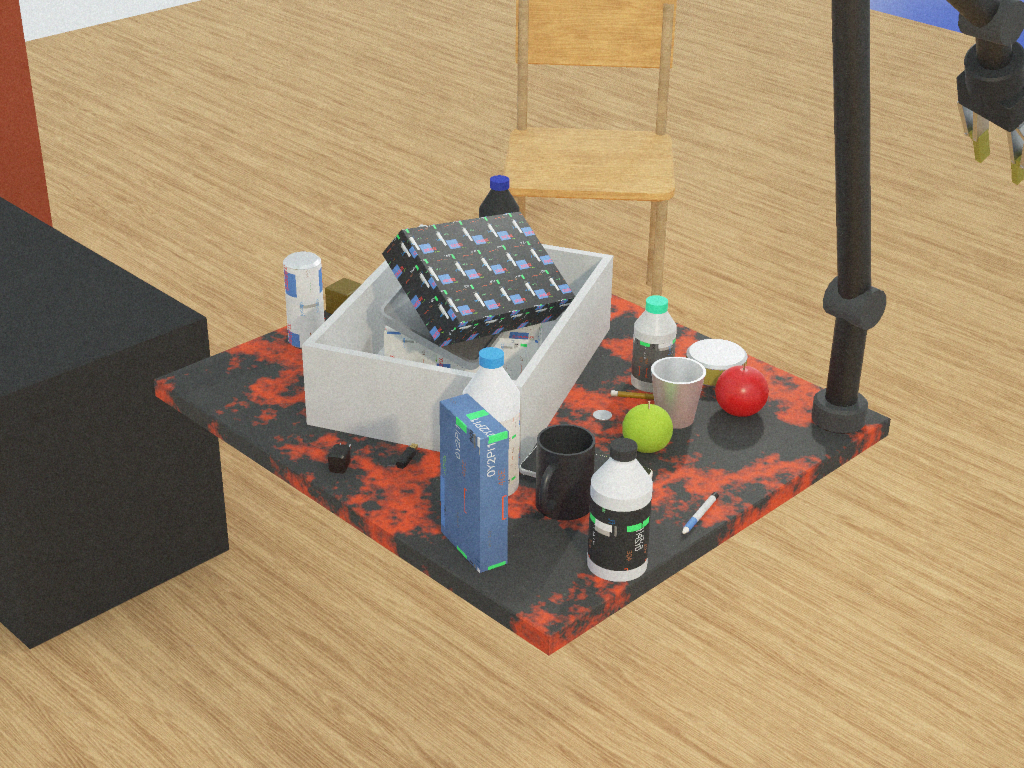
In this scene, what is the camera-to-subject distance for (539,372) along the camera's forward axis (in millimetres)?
1985

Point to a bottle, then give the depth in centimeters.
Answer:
[652, 341], 210.9 centimeters

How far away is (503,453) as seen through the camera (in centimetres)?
172.6

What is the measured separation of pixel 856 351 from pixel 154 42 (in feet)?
16.073

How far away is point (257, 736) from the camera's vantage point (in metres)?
2.870

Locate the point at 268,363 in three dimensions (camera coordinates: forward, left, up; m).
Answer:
(2.205, 0.345, 0.029)

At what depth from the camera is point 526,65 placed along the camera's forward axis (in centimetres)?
417.7

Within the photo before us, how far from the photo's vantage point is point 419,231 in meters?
2.047

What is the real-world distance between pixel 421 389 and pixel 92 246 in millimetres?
2952

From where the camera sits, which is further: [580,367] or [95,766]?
[95,766]

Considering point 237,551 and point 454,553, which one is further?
point 237,551

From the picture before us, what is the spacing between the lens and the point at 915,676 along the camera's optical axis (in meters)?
3.036

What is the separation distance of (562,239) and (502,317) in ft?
8.917

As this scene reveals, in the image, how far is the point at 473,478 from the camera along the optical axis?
173.9 centimetres

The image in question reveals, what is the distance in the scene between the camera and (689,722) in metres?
2.916

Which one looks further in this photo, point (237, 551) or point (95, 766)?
point (237, 551)

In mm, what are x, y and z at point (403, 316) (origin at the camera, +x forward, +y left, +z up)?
(2119, 148, 92)

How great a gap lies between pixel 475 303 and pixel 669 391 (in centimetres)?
27.8
